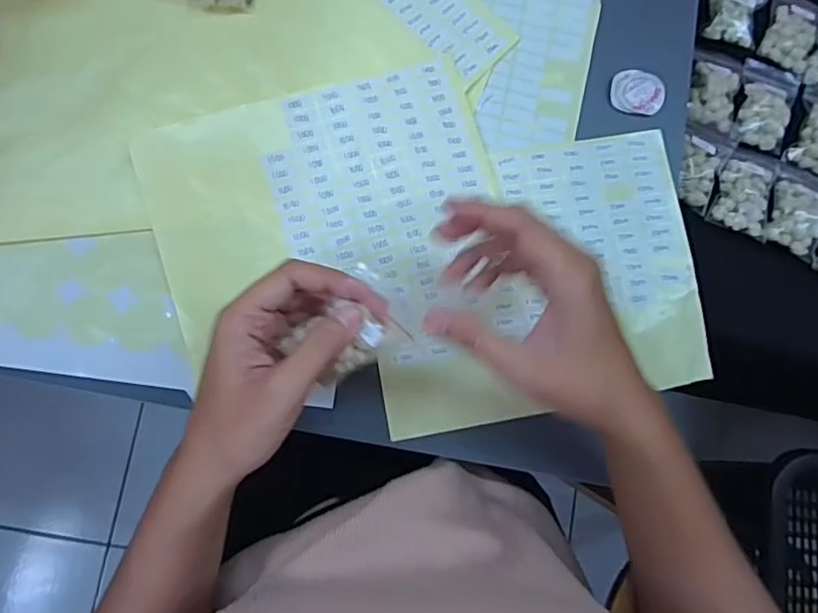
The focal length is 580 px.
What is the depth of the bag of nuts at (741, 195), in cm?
44.4
